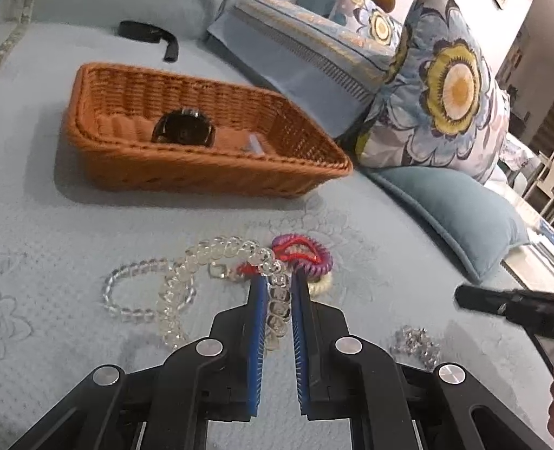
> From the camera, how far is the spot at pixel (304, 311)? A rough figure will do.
4 in
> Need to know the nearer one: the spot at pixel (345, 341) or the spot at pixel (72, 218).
the spot at pixel (345, 341)
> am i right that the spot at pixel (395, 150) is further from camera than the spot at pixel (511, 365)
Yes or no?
yes
